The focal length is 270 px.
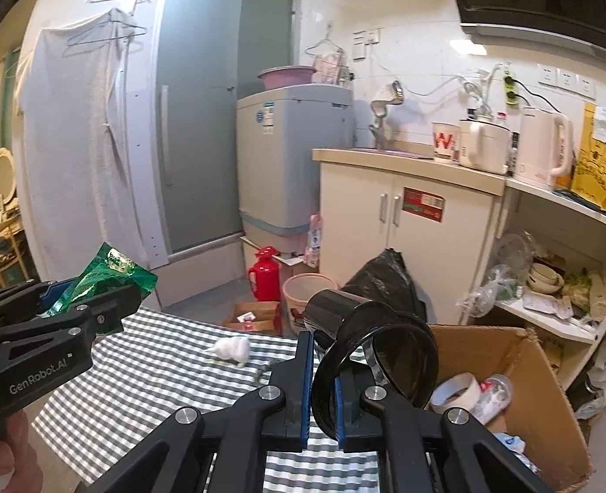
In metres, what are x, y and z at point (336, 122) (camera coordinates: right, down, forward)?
(0.148, -0.588, 1.183)

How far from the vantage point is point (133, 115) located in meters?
0.99

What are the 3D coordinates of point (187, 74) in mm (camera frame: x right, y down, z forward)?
(-603, -894, 1098)

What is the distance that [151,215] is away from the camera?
4.000 ft

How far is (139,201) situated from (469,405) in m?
1.43

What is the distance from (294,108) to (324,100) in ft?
0.57

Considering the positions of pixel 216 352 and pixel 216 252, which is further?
pixel 216 252

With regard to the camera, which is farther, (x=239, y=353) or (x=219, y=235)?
(x=219, y=235)

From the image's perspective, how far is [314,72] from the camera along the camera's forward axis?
4.033 feet

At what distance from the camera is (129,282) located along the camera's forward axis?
0.495ft

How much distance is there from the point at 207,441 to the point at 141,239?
1.41 m

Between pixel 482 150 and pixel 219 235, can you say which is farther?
pixel 219 235

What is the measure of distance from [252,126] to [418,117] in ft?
2.54

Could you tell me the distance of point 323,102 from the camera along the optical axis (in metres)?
1.09

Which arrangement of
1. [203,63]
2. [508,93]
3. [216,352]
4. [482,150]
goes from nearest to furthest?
[216,352], [482,150], [508,93], [203,63]

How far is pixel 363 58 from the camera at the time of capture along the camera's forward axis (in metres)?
1.17

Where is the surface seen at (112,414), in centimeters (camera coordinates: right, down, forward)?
(-31.3, 25.5, 28.7)

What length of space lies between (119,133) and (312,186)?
0.94 meters

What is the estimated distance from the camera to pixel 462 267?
2.334ft

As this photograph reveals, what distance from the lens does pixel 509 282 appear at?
63.3 cm

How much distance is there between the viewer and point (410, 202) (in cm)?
80.7

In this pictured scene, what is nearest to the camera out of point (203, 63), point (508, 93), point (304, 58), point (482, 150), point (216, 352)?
point (216, 352)

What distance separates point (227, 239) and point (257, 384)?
49.78 inches
